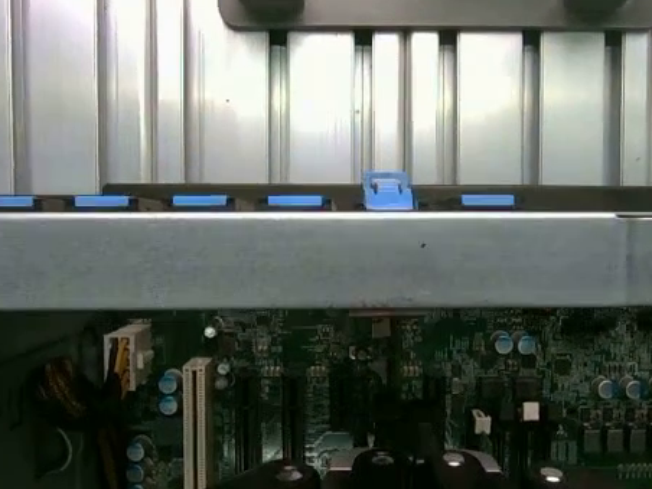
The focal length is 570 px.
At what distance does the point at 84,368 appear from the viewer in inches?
9.21

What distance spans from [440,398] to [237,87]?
0.17 metres

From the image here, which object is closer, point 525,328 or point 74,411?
point 74,411

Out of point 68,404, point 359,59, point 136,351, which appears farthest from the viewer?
point 359,59

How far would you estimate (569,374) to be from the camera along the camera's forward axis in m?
0.24

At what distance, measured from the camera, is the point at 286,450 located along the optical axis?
0.25m

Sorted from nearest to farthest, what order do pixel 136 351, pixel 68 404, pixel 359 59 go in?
pixel 68 404 → pixel 136 351 → pixel 359 59

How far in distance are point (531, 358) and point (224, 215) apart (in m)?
0.19

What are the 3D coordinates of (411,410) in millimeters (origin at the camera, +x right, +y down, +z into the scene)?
(38, 72, 245)

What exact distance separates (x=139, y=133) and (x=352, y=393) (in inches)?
6.06

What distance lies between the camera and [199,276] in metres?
0.10

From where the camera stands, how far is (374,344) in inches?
9.81

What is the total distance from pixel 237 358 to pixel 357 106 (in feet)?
0.42

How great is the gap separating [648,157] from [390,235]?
0.711ft

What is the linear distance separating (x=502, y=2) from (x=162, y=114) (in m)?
0.17

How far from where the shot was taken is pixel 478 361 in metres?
0.25

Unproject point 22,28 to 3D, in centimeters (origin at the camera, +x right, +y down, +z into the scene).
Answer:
(-13.9, -9.9, 27.0)

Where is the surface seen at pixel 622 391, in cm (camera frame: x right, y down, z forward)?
(13.2, 6.6, 24.3)

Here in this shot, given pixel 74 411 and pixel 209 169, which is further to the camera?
pixel 209 169

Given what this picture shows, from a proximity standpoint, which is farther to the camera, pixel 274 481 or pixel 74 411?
pixel 74 411

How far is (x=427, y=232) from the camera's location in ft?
0.32

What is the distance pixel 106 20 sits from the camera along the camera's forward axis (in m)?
0.27

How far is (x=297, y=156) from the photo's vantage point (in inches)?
10.52
